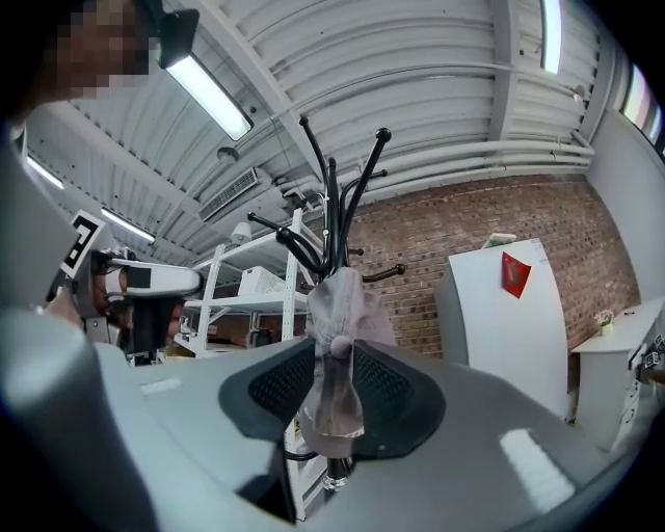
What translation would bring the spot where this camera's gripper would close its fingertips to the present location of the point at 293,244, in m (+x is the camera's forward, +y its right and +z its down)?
(0.092, -0.045, -0.078)

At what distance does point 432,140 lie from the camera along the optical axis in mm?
1201

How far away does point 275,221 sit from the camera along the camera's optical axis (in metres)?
1.912

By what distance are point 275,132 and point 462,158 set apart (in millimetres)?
1777

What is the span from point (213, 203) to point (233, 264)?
37.61 inches

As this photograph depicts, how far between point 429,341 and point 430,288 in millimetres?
391

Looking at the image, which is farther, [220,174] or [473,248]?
[220,174]

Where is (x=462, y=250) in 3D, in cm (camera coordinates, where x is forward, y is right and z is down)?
(105.6, 103.7, -10.7)

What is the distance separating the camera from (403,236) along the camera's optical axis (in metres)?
1.326

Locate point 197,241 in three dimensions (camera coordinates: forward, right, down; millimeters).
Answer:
(2828, -3020, -502)

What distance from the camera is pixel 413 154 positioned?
1071mm

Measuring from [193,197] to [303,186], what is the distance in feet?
5.924

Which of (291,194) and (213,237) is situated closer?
(291,194)

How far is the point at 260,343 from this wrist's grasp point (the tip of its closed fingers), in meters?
1.336

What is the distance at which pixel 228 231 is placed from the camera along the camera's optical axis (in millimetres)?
2023

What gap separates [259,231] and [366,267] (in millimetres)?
1559

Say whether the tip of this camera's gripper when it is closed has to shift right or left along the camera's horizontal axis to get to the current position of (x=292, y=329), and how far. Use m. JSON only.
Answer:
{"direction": "left", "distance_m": 0.191}

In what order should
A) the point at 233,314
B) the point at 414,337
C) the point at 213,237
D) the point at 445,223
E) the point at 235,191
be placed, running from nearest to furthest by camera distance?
the point at 414,337 < the point at 445,223 < the point at 235,191 < the point at 233,314 < the point at 213,237

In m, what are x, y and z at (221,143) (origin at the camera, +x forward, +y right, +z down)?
(1.169, -1.151, -1.235)

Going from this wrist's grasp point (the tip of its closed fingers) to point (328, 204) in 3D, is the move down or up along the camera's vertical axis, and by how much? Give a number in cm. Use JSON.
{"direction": "up", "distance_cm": 18.8}

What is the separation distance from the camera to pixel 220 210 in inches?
68.51

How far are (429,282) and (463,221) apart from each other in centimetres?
64.8

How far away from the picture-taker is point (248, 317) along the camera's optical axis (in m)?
1.648

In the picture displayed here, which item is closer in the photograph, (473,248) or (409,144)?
(473,248)

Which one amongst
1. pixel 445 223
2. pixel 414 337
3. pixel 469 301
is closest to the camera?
pixel 469 301

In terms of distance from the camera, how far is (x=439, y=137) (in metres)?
1.152

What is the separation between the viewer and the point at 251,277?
3.634 ft
